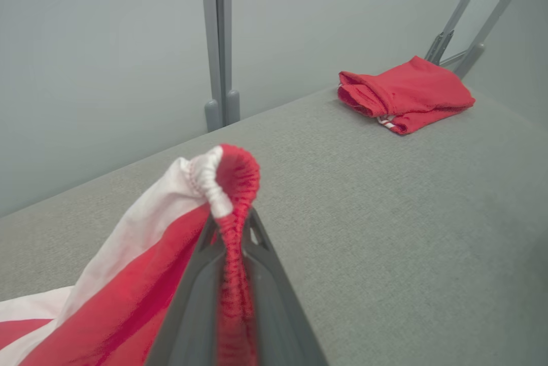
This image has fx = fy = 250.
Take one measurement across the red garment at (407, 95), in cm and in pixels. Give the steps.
Actual span ≈ 19.2 cm
Endpoints: (351, 107), (463, 84)
Span in pixels = sqrt((463 - 351)^2 + (107 - 84)^2) = 114 px
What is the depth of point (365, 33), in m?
0.760
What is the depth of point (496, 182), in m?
0.323
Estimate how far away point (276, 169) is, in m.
0.337
